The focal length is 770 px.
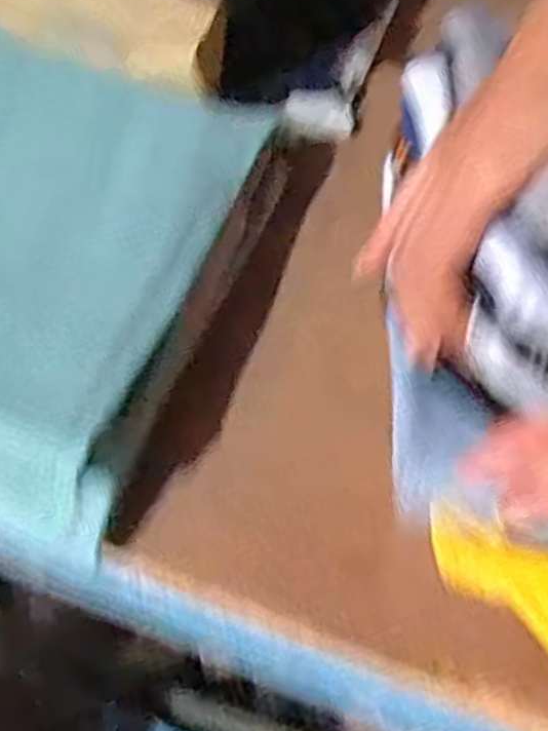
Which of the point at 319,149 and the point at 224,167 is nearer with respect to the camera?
the point at 224,167

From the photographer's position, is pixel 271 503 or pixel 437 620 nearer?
pixel 437 620

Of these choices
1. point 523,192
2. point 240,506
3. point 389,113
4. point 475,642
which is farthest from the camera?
point 389,113

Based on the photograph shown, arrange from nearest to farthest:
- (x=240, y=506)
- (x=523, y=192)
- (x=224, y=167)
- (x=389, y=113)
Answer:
(x=523, y=192) < (x=240, y=506) < (x=224, y=167) < (x=389, y=113)

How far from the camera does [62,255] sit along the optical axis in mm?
386

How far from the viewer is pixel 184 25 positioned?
1.447ft

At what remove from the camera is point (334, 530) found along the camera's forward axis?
1.196 ft

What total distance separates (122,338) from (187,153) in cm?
13.2

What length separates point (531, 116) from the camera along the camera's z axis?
26.0 centimetres

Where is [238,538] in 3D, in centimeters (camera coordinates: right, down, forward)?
(-1.6, 7.4, 36.4)

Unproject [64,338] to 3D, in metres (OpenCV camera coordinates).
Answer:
(-0.095, -0.014, 0.352)

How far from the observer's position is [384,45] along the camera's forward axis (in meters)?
0.596

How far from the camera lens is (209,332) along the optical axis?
44.5 cm

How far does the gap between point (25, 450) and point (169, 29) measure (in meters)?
0.268

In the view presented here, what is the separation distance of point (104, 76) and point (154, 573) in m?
0.282

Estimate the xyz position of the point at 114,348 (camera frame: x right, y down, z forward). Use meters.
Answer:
(-0.072, -0.010, 0.350)

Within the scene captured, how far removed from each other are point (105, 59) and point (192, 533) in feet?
0.919

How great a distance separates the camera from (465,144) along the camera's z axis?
0.267 metres

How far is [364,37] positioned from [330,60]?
0.151ft

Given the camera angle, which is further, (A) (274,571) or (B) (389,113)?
(B) (389,113)

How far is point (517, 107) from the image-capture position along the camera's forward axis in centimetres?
26.2

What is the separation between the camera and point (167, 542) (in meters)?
0.360

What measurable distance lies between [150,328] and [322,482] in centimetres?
10.9
